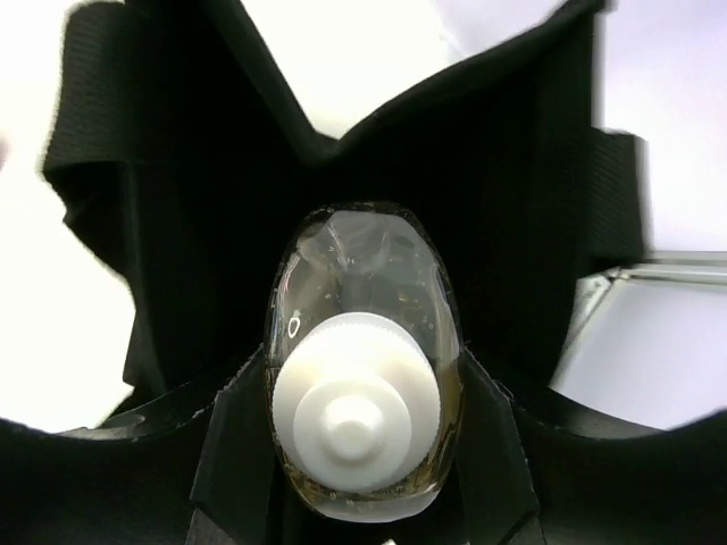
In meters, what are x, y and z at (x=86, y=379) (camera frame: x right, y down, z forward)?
(-0.236, 0.086, 0.370)

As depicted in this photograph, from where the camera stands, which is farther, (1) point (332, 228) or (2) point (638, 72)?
(2) point (638, 72)

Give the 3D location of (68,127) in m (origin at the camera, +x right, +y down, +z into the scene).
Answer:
(-0.073, -0.036, 0.107)

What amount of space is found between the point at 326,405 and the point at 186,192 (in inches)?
3.38

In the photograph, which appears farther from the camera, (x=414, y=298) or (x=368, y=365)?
(x=414, y=298)

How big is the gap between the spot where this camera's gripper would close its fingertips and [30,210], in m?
0.342

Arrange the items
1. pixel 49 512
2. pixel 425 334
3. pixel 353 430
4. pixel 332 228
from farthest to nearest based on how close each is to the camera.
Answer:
pixel 332 228 > pixel 425 334 > pixel 353 430 > pixel 49 512

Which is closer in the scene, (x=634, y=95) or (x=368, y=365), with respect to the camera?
(x=368, y=365)

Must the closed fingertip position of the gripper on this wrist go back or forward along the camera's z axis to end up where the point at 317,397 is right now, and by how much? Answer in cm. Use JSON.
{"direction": "back", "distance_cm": 5.5}

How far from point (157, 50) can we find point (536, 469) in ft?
0.434

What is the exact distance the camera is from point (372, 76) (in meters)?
0.417

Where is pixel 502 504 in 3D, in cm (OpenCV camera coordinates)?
(2.3, 3.9, 7.6)

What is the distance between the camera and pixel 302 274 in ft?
0.436

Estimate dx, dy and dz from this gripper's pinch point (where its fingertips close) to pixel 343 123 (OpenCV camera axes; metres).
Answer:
(-0.021, -0.163, 0.264)

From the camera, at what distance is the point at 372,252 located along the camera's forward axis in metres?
0.134

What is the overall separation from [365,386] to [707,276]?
0.504m

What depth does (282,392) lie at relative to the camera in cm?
10.1

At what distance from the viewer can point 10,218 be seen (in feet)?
1.137

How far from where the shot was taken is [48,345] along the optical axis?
360 mm

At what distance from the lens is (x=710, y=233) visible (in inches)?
17.40

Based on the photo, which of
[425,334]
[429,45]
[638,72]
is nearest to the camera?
[425,334]

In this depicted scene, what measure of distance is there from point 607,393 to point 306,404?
466 mm

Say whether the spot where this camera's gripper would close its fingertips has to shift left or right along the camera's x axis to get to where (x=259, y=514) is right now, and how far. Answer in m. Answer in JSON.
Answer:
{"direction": "left", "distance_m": 0.025}

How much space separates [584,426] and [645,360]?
47.1cm

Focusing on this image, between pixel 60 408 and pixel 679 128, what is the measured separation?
56.3 centimetres

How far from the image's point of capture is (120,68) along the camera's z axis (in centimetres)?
11.0

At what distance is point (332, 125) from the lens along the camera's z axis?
0.410m
